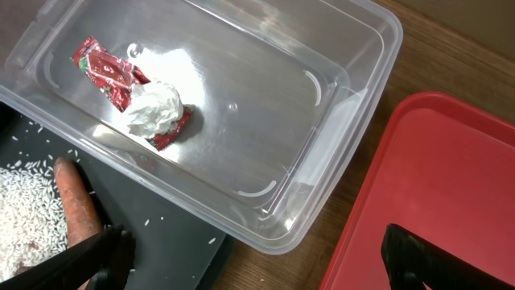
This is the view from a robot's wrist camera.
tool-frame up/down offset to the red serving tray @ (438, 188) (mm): down: 86
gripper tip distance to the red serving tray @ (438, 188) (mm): 257
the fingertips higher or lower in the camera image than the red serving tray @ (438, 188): lower
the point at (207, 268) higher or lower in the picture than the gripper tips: lower
